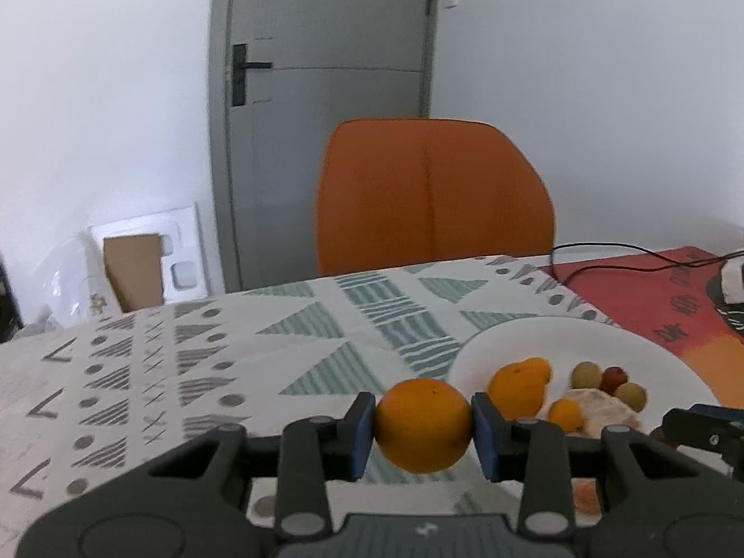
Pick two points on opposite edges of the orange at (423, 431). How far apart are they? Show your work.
True span ≈ 3.3 cm
Endpoints: (423, 378), (423, 473)
Span in the image = 473 - 378 = 95 px
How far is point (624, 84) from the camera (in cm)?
80.7
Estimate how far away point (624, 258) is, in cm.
61.1
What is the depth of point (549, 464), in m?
0.08
